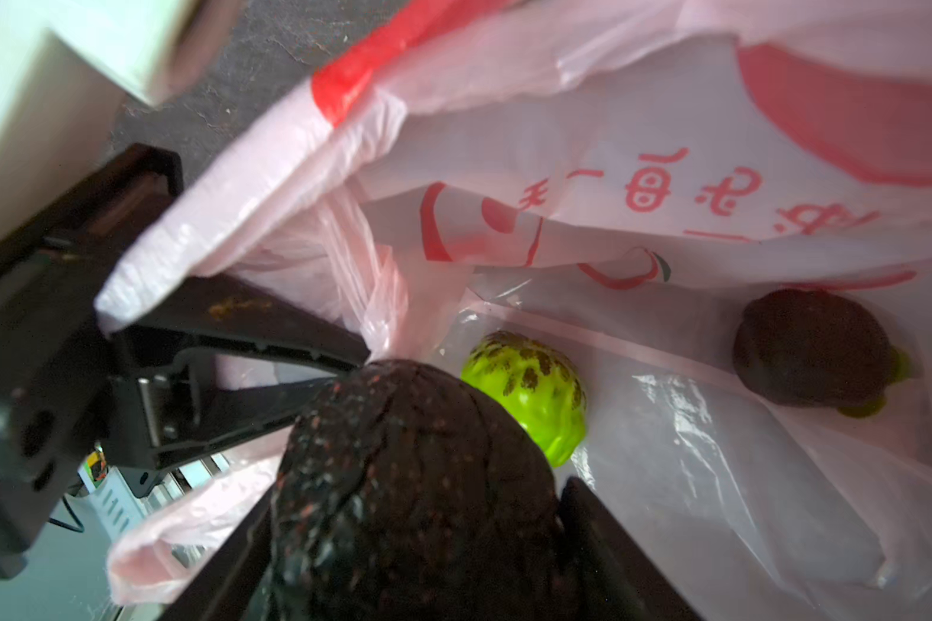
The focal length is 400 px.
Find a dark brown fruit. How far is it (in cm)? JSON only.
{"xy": [417, 530], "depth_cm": 6.5}
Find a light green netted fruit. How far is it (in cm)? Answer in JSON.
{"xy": [516, 369], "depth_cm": 21.3}
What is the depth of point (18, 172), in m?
0.078
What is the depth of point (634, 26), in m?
0.067
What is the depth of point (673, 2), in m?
0.065
